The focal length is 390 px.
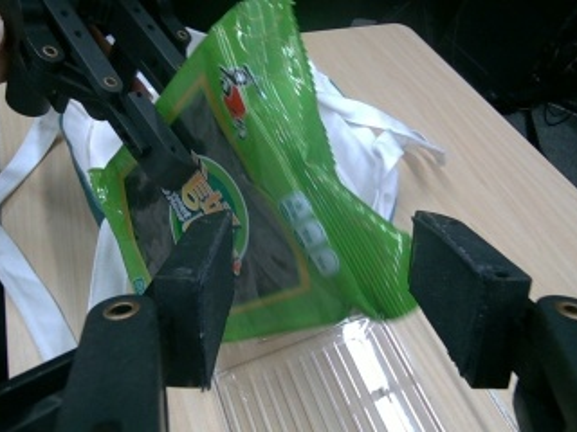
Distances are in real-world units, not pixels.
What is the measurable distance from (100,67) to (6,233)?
26.1cm

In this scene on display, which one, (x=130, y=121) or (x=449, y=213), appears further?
(x=449, y=213)

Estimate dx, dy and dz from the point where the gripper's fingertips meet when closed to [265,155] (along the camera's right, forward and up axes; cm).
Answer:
(-1.7, 2.2, 2.9)

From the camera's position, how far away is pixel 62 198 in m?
0.36

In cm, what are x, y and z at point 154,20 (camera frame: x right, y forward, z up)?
(-6.4, 18.7, 9.4)

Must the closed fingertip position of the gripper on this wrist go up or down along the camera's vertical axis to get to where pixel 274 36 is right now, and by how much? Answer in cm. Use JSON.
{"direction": "up", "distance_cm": 7.1}

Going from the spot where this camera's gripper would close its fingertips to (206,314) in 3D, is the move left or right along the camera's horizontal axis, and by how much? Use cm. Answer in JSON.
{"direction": "left", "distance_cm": 2.5}

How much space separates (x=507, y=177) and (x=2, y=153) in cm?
54.6

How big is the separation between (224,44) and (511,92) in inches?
67.26

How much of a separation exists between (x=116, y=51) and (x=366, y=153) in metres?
0.20

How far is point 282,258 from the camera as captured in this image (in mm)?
143

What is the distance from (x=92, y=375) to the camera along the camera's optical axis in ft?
0.18

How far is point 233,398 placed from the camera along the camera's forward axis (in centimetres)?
28.4

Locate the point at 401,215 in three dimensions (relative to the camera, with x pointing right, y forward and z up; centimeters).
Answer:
(11.7, 40.6, 0.1)

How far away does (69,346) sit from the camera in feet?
0.95

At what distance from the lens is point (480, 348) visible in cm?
7.1

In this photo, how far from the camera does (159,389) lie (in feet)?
0.17

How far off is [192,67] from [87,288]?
242 millimetres

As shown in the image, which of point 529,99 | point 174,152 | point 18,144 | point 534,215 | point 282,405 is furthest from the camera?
point 529,99

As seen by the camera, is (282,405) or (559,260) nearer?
(282,405)

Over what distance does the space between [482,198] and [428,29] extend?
1.33 m

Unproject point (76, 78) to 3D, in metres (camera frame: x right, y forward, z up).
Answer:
(-0.083, 0.153, 0.054)

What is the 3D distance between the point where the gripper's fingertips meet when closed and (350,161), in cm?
23.0

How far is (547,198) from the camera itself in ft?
1.47

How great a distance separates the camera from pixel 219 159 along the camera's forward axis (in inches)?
5.95

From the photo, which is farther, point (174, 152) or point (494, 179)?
point (494, 179)

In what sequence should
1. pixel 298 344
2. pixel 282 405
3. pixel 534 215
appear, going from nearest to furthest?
pixel 282 405, pixel 298 344, pixel 534 215
